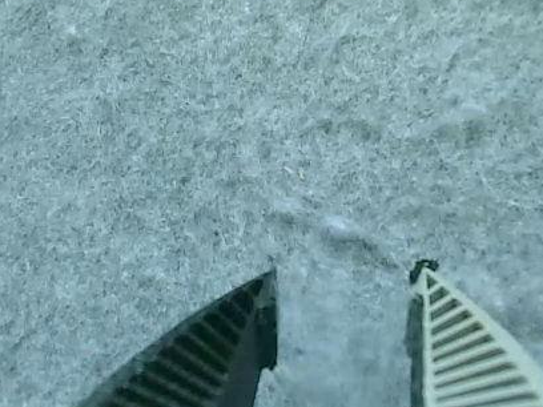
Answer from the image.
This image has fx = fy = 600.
what depth is the spot at column 370, row 273 at
[mm] -> Roughly 151 mm
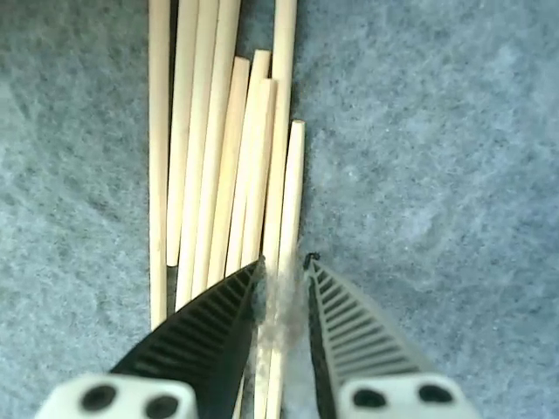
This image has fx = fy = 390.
what depth is the spot at column 260, row 210 at
[mm] -> Roughly 129 mm
